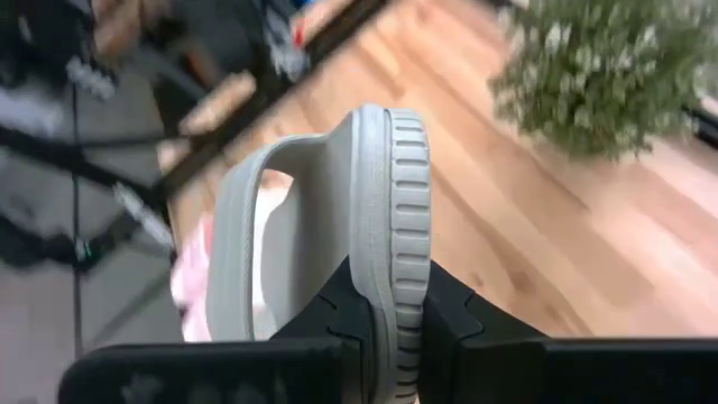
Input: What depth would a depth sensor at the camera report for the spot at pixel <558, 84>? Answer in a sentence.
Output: The distance between the lens and the spot at pixel <558, 84> is 29.2 centimetres.
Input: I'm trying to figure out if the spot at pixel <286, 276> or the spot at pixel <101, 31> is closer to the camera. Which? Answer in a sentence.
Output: Of the spot at pixel <101, 31> and the spot at pixel <286, 276>, the one nearer the lens is the spot at pixel <286, 276>.
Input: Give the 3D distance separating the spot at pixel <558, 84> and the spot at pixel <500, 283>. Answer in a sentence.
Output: The real-world distance between the spot at pixel <558, 84> and the spot at pixel <500, 283> is approximately 23.6 centimetres.
